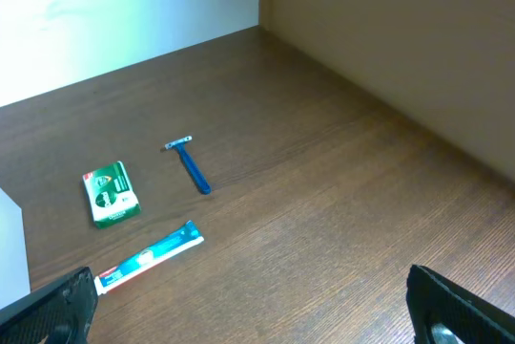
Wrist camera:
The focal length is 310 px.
The axial distance from the jaws to the toothpaste tube at (185,238) is 24.2 cm.
The forward offset of the blue razor from the gripper's fingertips along the tool axis is 40.2 cm.
Measured at the fingertips, my distance to the green packet is 35.0 cm.
